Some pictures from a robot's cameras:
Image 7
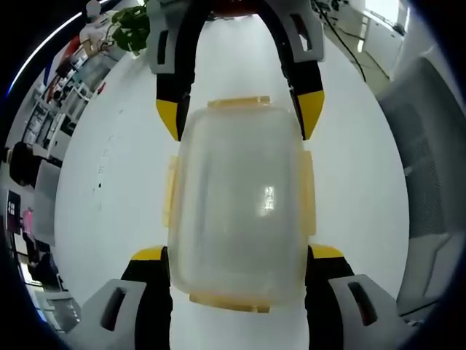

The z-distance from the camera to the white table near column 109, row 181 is 244 millimeters.
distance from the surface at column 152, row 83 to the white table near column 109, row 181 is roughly 274 millimeters
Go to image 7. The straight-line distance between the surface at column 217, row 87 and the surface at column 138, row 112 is 201 millimeters.
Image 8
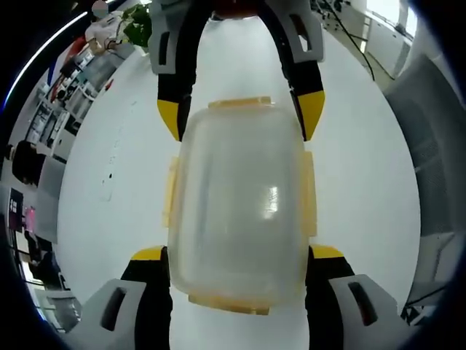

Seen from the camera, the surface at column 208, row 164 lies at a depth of 161 millimeters.
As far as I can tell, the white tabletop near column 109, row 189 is 246 millimeters from the camera.
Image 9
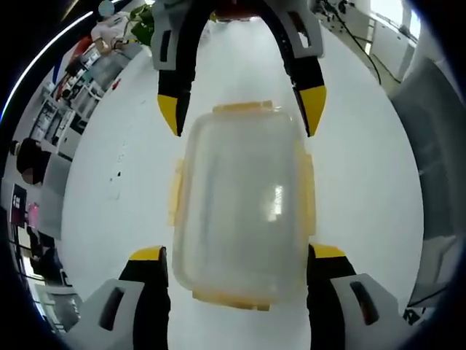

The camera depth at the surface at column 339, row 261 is 67 millimeters.
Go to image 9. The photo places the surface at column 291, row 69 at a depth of 81 millimeters.
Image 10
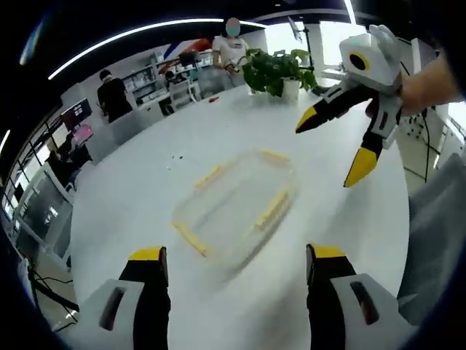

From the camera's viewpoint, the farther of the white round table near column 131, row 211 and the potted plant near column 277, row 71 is the potted plant.
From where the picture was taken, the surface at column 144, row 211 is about 306 millimeters away.
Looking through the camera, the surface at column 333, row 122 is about 455 millimeters away.
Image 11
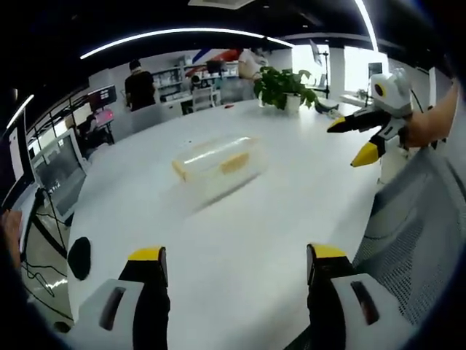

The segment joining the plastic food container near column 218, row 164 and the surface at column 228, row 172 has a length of 26 millimeters.
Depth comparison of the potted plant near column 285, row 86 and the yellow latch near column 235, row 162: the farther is the potted plant.
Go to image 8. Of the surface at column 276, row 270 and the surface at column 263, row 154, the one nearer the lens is the surface at column 276, row 270.
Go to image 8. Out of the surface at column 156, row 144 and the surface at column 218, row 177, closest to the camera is the surface at column 218, row 177.
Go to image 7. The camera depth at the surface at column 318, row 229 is 155 millimeters.
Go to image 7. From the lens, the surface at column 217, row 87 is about 252 millimeters away.
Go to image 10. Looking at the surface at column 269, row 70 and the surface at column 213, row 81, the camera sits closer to the surface at column 269, row 70.
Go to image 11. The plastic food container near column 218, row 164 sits 268 millimeters from the camera.
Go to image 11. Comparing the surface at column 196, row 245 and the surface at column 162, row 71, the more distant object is the surface at column 162, row 71.
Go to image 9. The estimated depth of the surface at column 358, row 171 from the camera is 162 millimeters.
